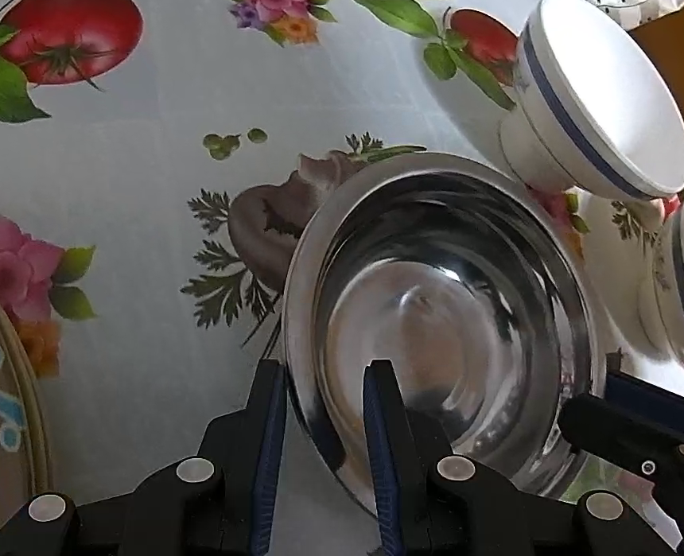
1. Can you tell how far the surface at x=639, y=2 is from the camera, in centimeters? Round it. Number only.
46
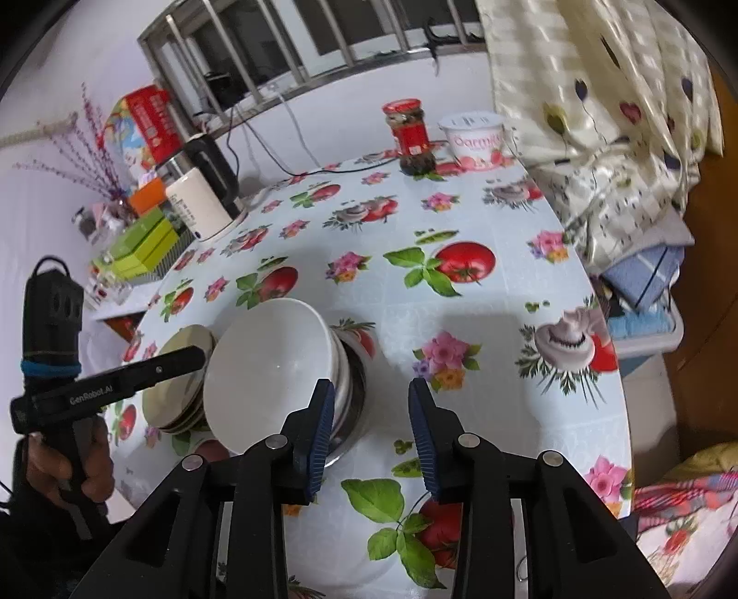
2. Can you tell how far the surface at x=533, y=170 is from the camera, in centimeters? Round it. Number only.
48
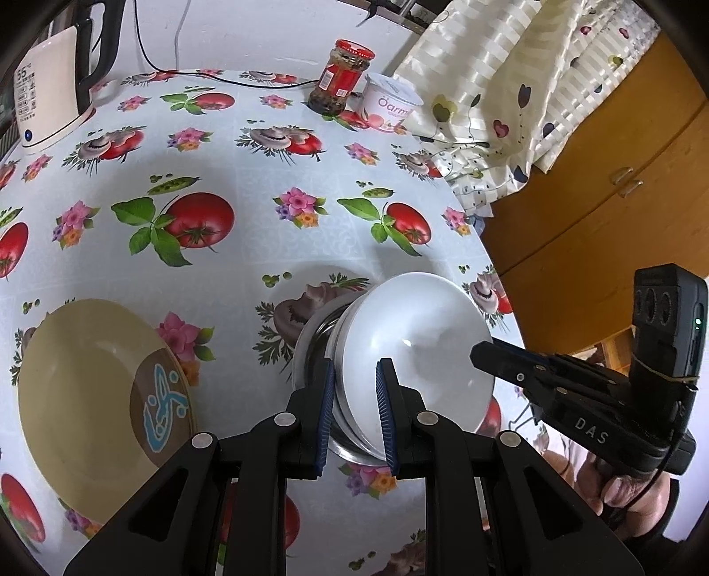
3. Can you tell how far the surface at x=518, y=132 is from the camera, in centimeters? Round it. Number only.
48
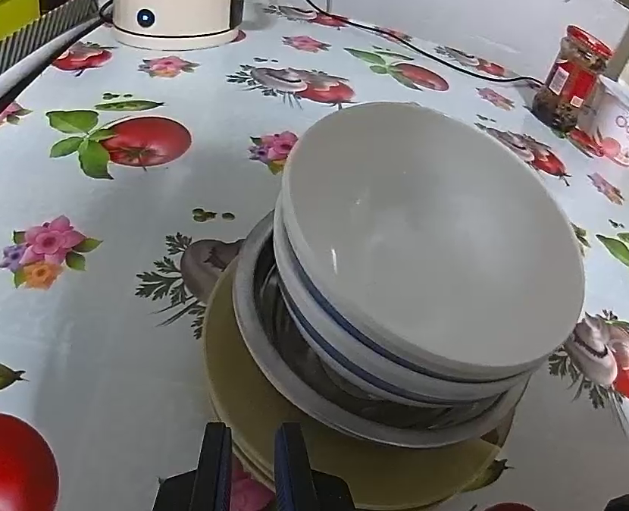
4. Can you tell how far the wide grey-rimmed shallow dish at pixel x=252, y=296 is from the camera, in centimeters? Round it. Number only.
17
